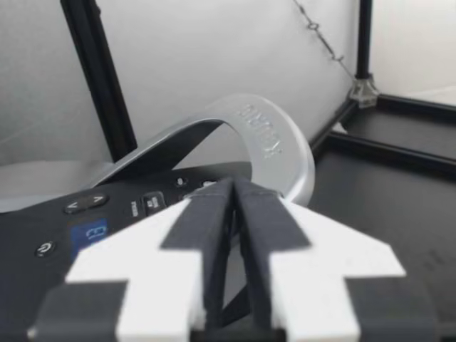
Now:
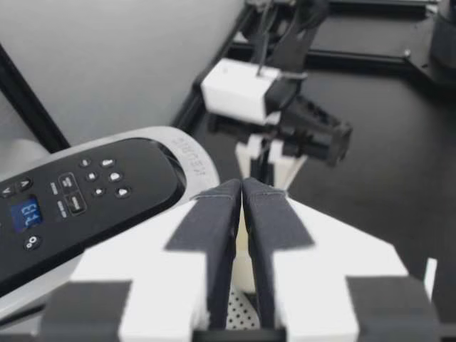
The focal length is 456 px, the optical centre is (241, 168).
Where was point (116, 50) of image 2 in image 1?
[218, 99]
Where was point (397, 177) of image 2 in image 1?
out of view
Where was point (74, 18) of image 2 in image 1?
[187, 51]
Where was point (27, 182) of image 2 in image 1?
[101, 197]
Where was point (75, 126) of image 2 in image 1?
hidden
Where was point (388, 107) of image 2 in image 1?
out of view
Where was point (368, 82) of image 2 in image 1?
out of view
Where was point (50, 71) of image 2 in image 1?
[148, 99]
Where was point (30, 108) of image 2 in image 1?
[116, 132]
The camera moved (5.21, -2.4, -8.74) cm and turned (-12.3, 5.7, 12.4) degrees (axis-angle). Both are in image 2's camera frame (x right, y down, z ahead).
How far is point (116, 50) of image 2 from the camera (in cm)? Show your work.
Same point in image 1: (218, 99)
Lens distortion: small
Without the rotation = (218, 99) rotated by (12.3, -5.7, -12.4) degrees = (143, 5)
Disparity in y = 5 − 50 = -45 px
Pixels from centre = 5 − 168 = -163 px
Depth = (focal length × move down − pixels from centre × move ahead) / disparity = (456 × (-2.4) − (-163) × (-8.74)) / (-45) = (-1094.4 − 1424.62) / (-45) = -2519.02 / (-45) = 56.0 cm
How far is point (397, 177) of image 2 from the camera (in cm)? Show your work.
Same point in image 1: out of view, so can't triangulate
Estimated depth ≈ 58.7 cm
